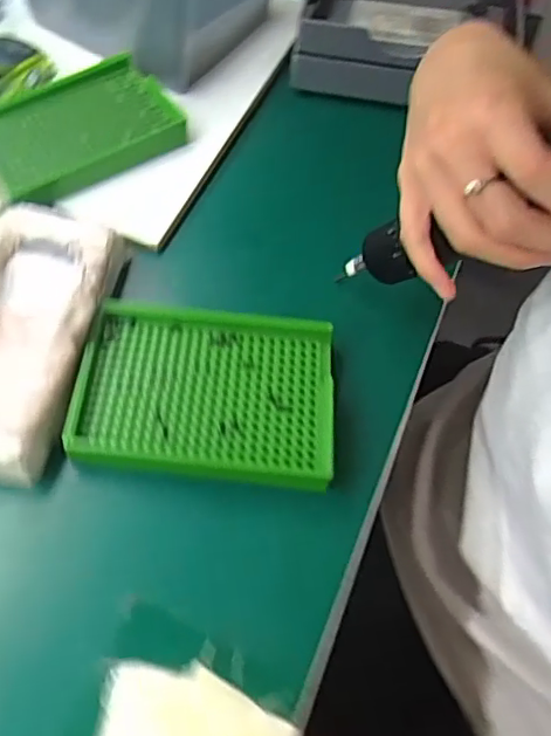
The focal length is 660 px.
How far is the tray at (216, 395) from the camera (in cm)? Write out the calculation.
Edge pixels: (74, 382), (335, 409)
Physical span ≈ 14.4 cm
Span in pixels = √((335 − 74)² + (409 − 382)²) = 262 px
Depth = focal length × physical span ÷ span in pixels = 660 × 14.4 ÷ 262 = 36.3 cm
